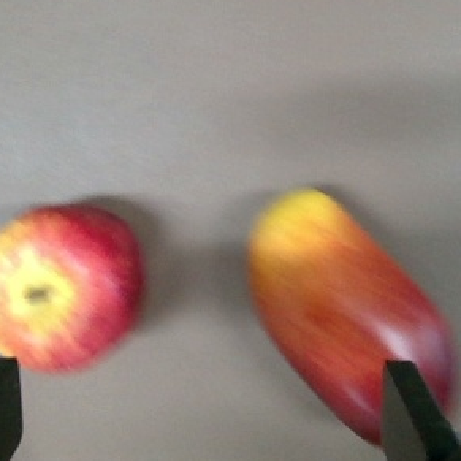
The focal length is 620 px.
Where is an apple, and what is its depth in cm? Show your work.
Pixel: (56, 279)
Edge pixels: (57, 205), (57, 371)
Size in pixels = 371 - 205 = 166 px
Actual size: about 6.7 cm
Distance from the camera = focal length * actual size / size in pixels = 620 * 6.7 / 166 = 25.0 cm
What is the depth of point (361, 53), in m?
0.295
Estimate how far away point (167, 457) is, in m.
0.306
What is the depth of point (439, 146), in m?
0.295
